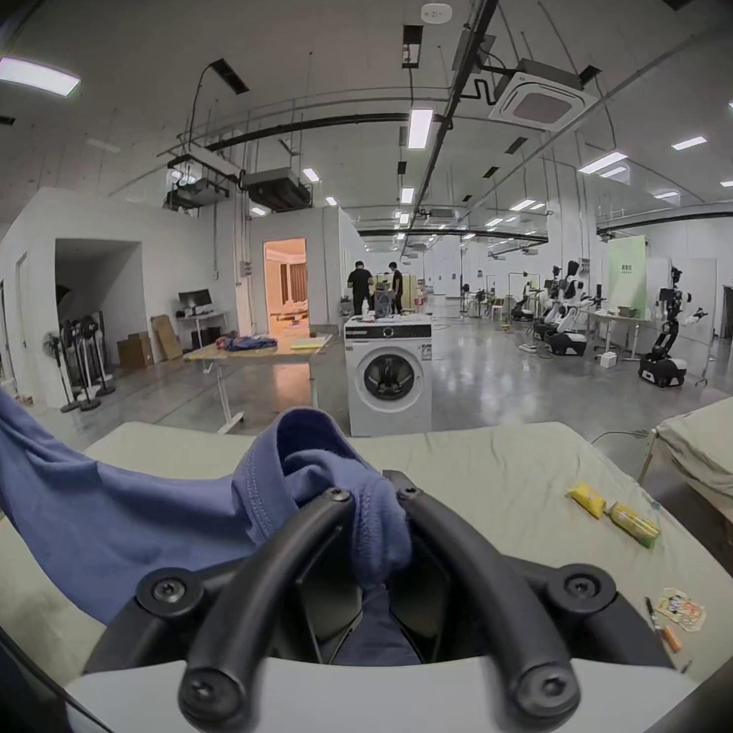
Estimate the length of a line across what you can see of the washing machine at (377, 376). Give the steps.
Physical size ≈ 55.5 cm
Opposite edges: (347, 378), (427, 374)
Apparent size = √((427 - 347)² + (378 - 374)²) = 80 px
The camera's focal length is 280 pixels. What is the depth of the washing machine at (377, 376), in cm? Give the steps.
Depth = focal length · physical size / apparent size = 280 · 55.5 / 80 = 194.2 cm
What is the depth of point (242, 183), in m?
4.64
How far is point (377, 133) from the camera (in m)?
5.95
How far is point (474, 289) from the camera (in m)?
7.62
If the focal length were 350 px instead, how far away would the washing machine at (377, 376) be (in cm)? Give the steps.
Depth = focal length · physical size / apparent size = 350 · 55.5 / 80 = 242.8 cm
